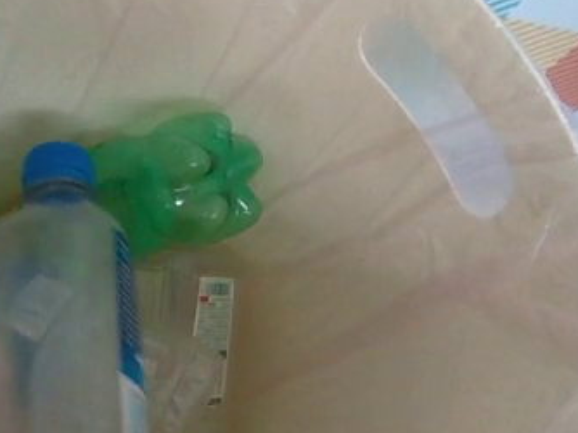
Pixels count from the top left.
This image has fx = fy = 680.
closer one? the surface at <513, 258> / the green bottle at <182, 182>
the surface at <513, 258>

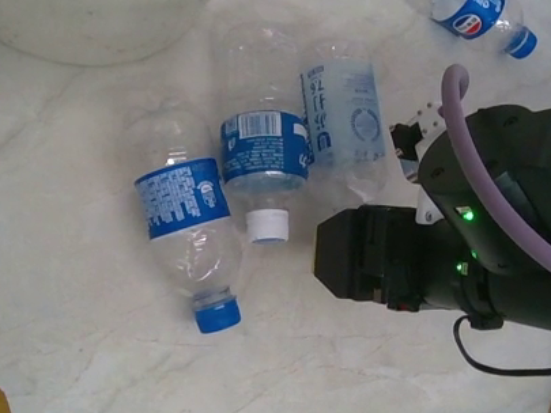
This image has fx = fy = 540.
closer one? the surface at <510, 8> / the white-capped bottle at <261, 151>
the white-capped bottle at <261, 151>

